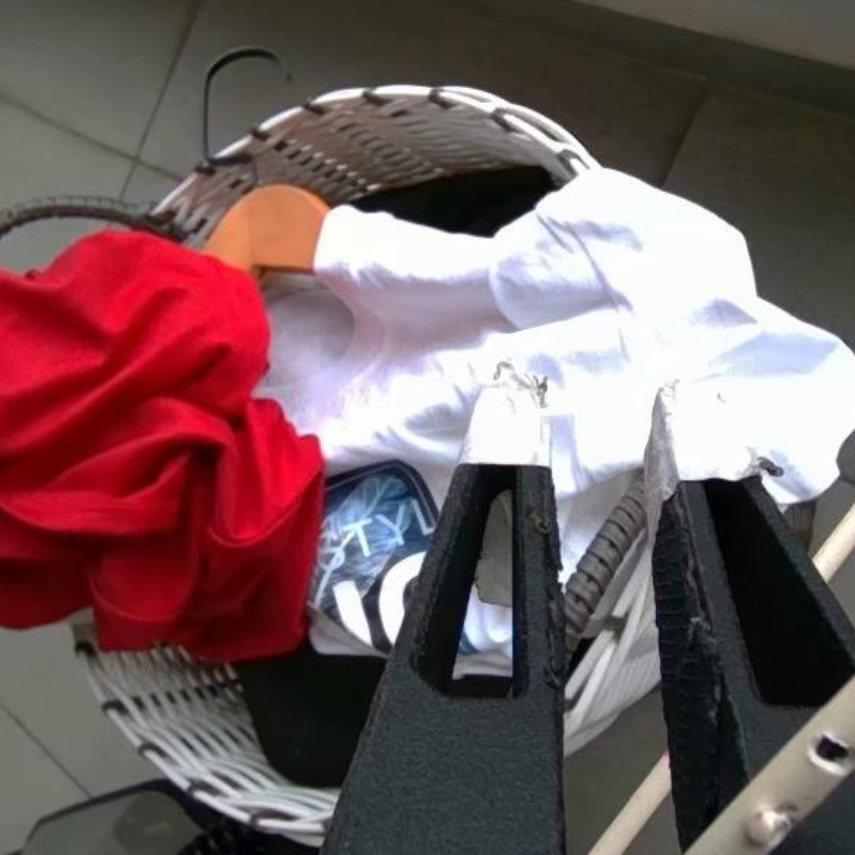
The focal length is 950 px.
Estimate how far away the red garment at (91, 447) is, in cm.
40.7
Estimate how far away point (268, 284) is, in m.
0.479
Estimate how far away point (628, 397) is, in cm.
33.1
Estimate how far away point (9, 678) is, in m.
1.029
